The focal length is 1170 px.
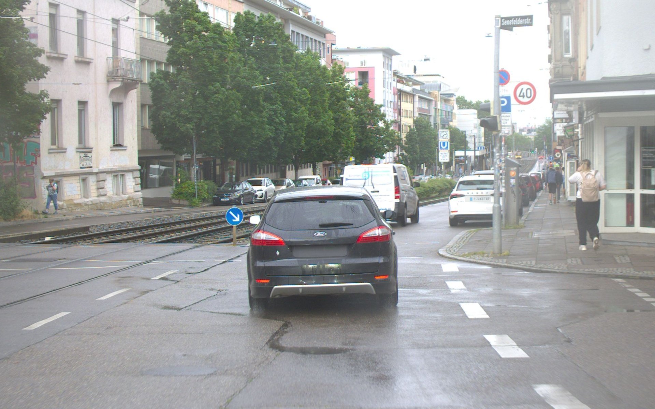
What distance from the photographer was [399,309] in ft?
43.5

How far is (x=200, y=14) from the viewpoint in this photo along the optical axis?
7061 centimetres

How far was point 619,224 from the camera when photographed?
22492 millimetres

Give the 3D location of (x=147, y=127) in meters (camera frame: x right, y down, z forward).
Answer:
(-9.54, -3.90, 62.84)

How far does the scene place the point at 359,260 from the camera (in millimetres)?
13005

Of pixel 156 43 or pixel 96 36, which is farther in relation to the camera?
pixel 156 43

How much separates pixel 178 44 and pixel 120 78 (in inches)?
799

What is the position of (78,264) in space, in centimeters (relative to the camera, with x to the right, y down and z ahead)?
(-446, 116, 2113)

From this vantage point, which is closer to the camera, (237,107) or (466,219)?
(466,219)

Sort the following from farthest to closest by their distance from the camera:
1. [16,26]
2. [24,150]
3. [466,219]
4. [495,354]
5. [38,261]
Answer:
1. [24,150]
2. [16,26]
3. [466,219]
4. [38,261]
5. [495,354]

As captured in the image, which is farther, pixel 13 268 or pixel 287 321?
pixel 13 268

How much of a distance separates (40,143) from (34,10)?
19.0 ft

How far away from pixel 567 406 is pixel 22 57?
125 feet

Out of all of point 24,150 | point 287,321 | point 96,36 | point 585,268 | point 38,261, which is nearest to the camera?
point 287,321

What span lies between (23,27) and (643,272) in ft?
99.4

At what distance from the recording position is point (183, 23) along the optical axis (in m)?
70.4

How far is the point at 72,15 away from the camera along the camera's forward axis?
5339 centimetres

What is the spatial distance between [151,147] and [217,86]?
677 centimetres

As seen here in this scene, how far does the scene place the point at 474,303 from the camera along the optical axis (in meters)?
14.6

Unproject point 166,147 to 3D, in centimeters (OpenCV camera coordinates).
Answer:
(-1053, -347, 7755)

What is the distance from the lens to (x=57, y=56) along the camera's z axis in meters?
51.8

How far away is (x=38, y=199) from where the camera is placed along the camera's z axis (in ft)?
169

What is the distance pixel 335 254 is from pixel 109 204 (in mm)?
45679
